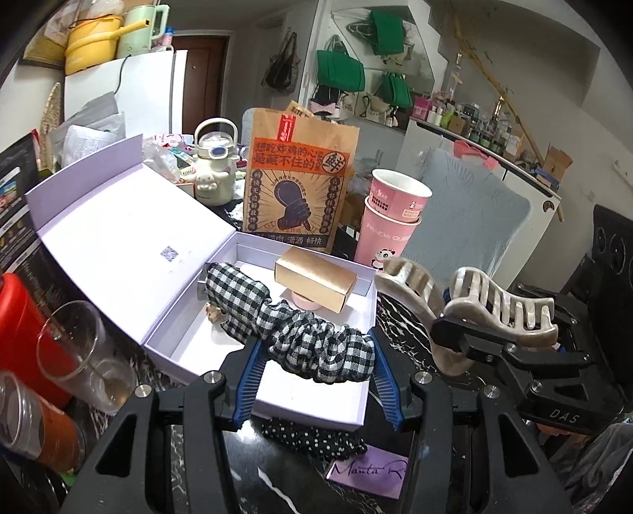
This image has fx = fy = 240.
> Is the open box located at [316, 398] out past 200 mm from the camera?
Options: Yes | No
Yes
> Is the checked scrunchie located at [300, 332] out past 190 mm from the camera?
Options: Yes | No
No
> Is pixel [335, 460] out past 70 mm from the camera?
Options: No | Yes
Yes
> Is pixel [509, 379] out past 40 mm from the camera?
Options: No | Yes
Yes
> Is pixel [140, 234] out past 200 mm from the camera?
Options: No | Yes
Yes
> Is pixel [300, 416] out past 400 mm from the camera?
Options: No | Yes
No
